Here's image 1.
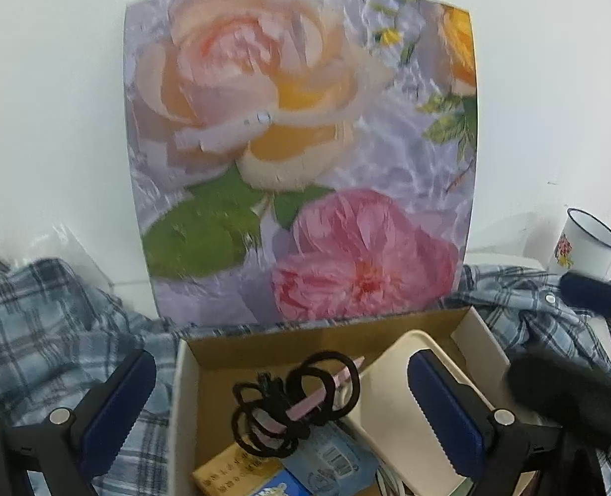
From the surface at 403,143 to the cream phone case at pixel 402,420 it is 198 mm.
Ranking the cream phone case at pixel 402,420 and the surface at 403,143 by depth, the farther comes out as the surface at 403,143.
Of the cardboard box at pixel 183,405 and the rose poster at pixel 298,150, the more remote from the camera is the rose poster.
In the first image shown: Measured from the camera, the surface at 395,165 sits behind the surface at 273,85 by 32 mm.
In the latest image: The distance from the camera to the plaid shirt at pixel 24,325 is 169 mm.
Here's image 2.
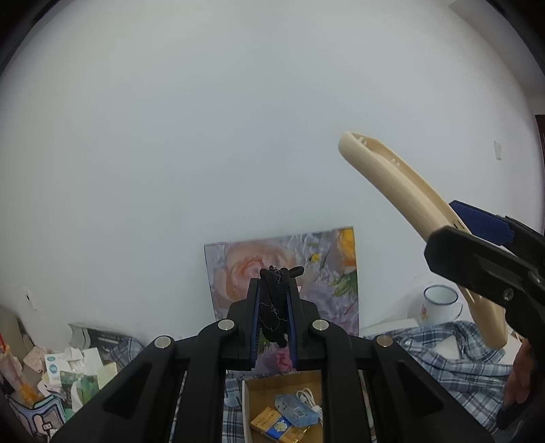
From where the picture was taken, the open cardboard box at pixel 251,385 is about 317 mm away.
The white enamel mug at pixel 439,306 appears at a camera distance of 361 mm.
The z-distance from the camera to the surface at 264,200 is 394 mm.
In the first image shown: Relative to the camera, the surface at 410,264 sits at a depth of 264 mm.
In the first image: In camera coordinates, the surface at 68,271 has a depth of 221 mm.
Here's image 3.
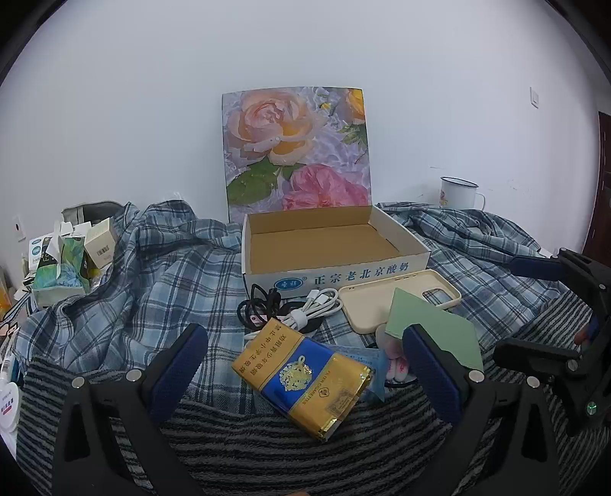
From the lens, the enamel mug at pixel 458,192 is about 457 mm away.
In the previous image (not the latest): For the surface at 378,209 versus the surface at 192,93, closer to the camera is the surface at 192,93.
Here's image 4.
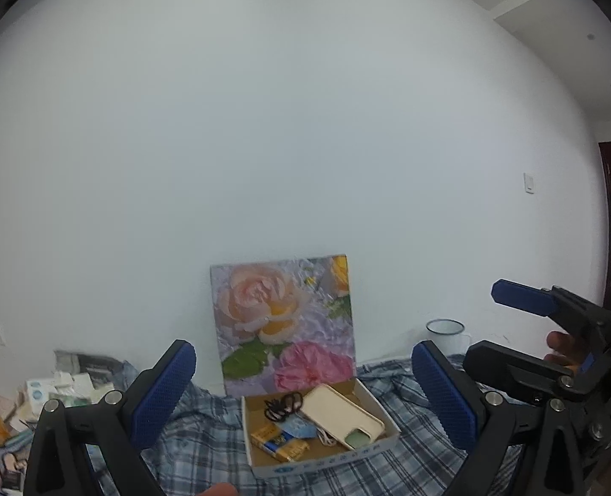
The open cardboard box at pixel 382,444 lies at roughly 306 mm from the camera.
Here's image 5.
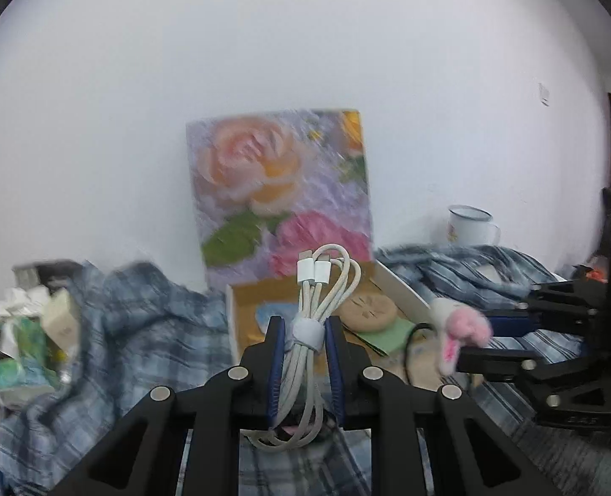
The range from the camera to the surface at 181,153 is 378 mm.
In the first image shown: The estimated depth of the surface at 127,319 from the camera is 247 mm.
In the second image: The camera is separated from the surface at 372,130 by 395 mm.
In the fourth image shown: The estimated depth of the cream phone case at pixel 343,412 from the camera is 377 mm.
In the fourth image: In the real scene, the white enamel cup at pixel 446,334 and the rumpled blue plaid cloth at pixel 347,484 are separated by 424 mm, point to point.
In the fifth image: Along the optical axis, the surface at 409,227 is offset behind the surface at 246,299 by 201 mm.
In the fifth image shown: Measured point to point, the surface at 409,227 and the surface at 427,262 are 175 mm apart.
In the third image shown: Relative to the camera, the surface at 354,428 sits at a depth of 121 mm.
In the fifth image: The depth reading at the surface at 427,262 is 410 mm.
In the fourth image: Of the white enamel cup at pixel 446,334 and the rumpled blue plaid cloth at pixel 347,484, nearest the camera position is the rumpled blue plaid cloth.
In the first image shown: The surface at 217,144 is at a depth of 210 mm.
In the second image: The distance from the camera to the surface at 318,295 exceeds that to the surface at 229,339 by 317 mm.
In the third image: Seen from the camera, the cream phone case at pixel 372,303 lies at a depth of 253 mm.
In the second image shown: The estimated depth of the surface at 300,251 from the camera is 392 mm.
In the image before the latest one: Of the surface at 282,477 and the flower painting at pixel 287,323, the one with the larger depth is the flower painting at pixel 287,323.
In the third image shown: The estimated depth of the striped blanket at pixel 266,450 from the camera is 101 mm.
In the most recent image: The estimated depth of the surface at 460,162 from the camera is 542 mm.
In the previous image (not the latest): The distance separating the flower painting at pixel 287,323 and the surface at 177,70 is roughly 674 mm.
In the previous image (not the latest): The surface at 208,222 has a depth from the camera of 526 mm.
